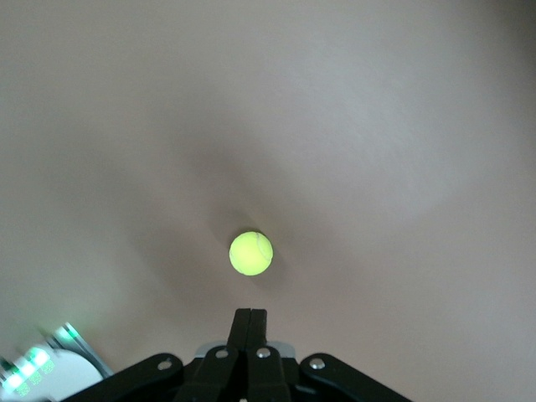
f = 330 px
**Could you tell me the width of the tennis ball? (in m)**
0.063 m

